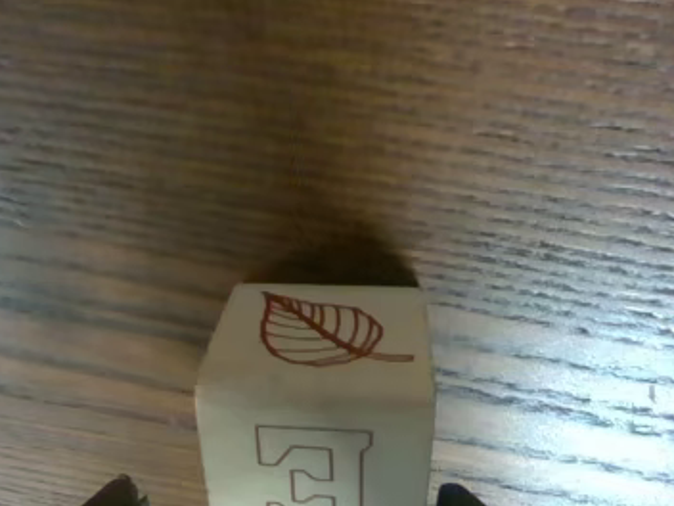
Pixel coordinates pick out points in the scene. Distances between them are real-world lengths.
Prompt: How far off is pixel <75, 309> from pixel <590, 426>?
Response: 9.4 cm.

Prompt: depth of pixel <426, 177>
Response: 9.5 cm.

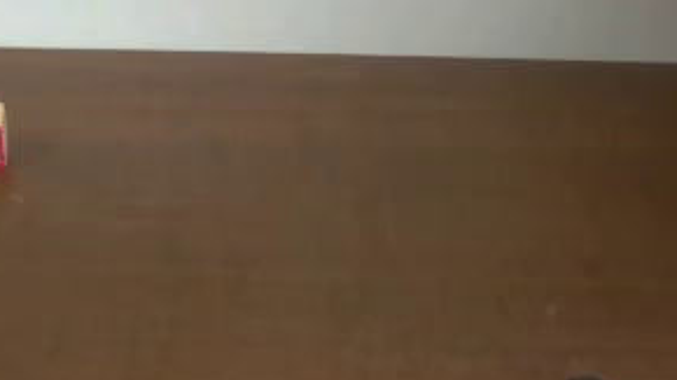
Prompt: How far off is pixel <75, 255> from pixel <106, 138>?
Response: 12.3 cm.

Prompt: depth of pixel <612, 224>
Response: 46.5 cm.

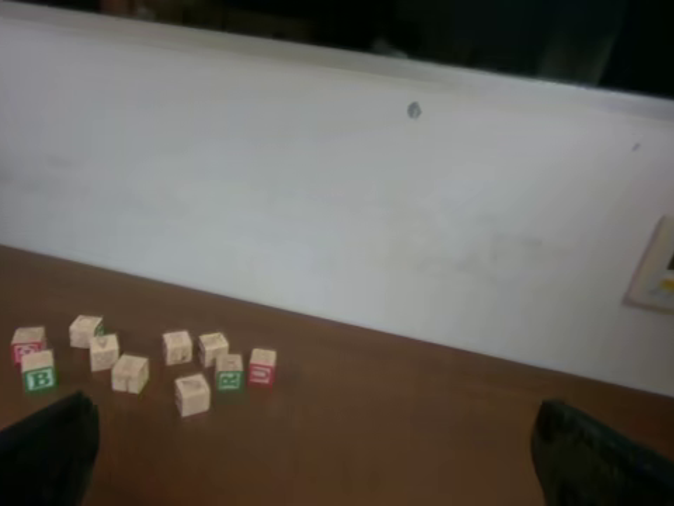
Prompt: How far off is pixel <261, 80> from pixel <277, 440>?
Response: 45.0 cm.

Prompt: depth of pixel <669, 153>
Response: 57.0 cm.

